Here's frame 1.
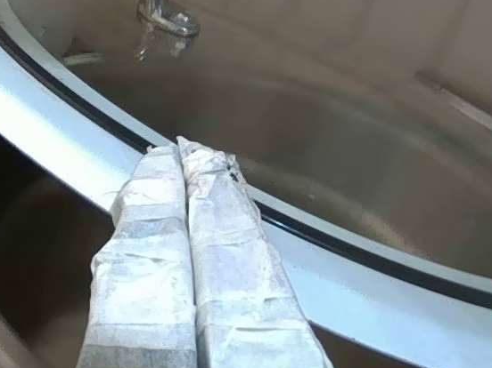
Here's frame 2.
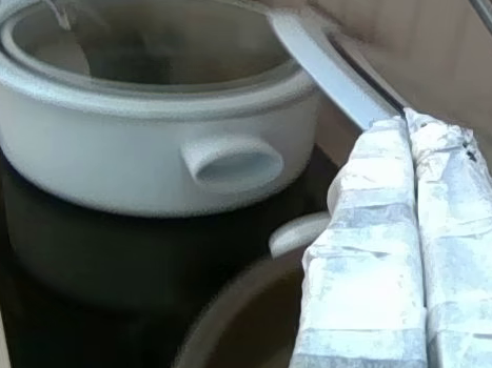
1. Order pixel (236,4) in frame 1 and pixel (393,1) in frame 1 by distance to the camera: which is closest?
pixel (393,1) in frame 1
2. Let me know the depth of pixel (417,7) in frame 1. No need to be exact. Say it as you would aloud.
four hundred seventy-five millimetres
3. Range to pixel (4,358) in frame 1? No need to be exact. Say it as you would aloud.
one hundred eighty-eight millimetres
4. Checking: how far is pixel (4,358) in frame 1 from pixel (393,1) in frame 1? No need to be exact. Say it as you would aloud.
four hundred fourteen millimetres
